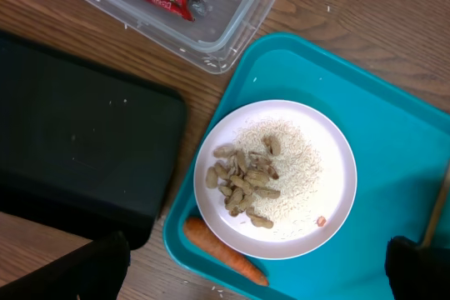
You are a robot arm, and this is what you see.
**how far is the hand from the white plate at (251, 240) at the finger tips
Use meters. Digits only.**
0.25

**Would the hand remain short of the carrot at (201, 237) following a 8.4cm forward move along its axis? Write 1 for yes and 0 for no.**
1

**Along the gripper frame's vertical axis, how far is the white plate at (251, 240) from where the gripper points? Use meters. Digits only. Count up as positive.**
-0.17

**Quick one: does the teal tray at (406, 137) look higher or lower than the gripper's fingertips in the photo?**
higher

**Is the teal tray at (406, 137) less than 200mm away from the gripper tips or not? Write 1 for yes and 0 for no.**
0

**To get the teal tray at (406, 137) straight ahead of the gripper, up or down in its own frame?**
down

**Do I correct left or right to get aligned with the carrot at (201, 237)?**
left

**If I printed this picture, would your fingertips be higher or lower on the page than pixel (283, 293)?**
higher

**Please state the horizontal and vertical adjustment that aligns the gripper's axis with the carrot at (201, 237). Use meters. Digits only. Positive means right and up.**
[-0.07, -0.15]

